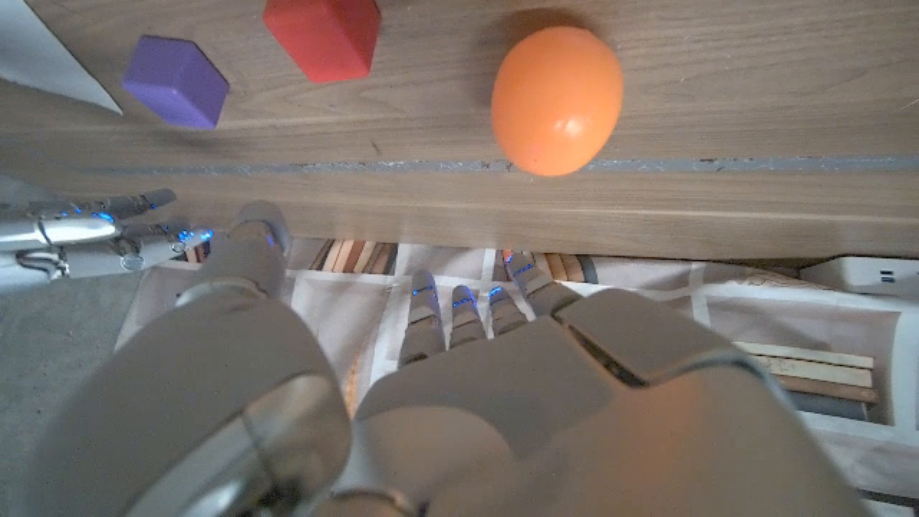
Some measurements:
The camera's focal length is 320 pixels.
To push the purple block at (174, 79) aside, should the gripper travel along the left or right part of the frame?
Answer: Left.
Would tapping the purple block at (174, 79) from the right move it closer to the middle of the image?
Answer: No.
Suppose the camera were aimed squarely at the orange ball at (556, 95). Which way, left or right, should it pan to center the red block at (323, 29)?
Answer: Left.
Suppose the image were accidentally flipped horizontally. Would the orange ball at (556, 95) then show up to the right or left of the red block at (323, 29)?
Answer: Left.
